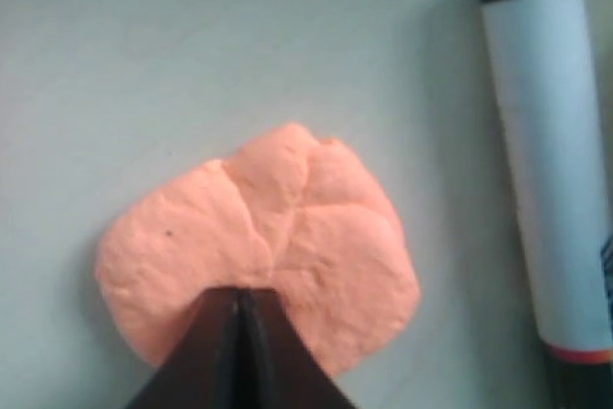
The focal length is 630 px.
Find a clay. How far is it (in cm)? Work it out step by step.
Pixel: (290, 216)
Opposite edges: (126, 339), (394, 209)
Apparent size = √((394 - 126)² + (339 - 209)²) = 298 px
Real size ≈ 6.1 cm
Distance = focal length × real size / apparent size = 630 × 6.1 / 298 = 12.9 cm
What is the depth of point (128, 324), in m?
0.130
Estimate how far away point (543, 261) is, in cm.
12.4
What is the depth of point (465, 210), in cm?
13.2
